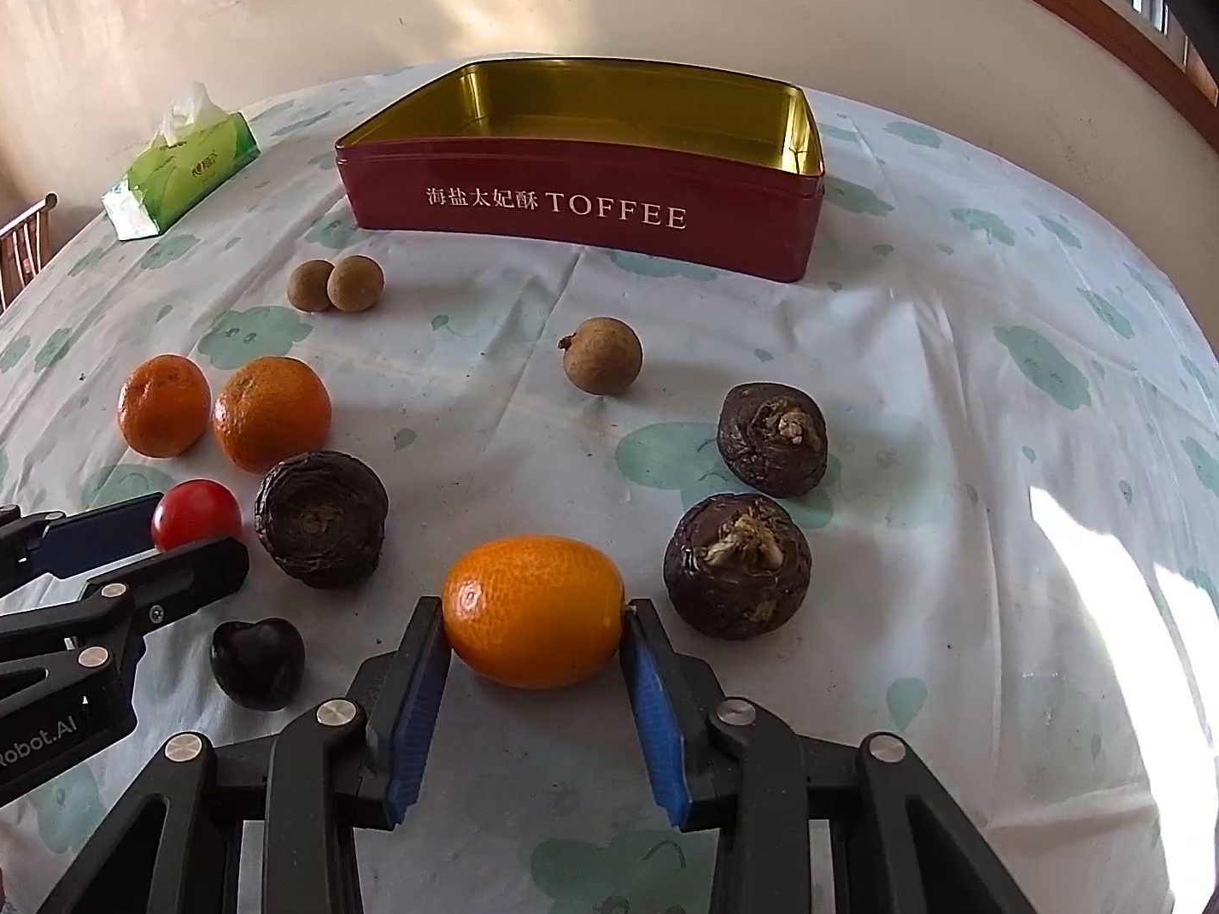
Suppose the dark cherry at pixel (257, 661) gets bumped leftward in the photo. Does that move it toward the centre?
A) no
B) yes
A
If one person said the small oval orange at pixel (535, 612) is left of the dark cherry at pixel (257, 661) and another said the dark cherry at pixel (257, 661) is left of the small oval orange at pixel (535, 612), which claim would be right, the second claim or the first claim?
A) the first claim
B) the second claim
B
